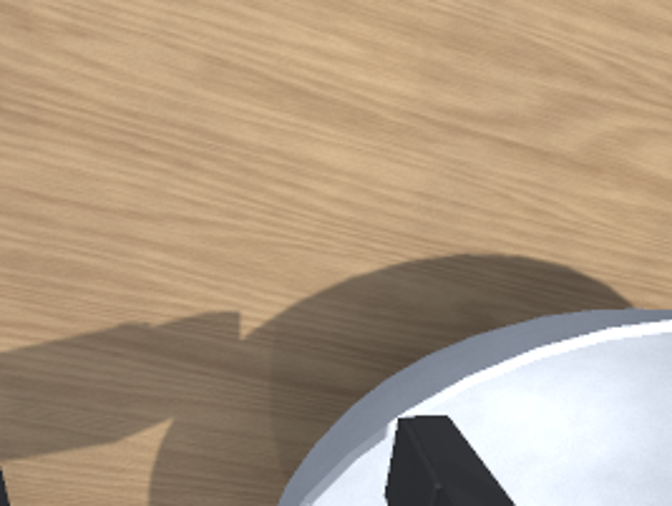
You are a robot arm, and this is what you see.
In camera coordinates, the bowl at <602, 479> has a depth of 24.3cm.
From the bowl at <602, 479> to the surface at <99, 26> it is 23.0cm.
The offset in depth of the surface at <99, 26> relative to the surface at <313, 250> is -4.0cm.
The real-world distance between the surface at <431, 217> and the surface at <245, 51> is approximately 7.1cm.
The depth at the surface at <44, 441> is 17.2cm.
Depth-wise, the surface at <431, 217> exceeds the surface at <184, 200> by 2.6cm.
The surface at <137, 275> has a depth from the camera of 16.2cm.
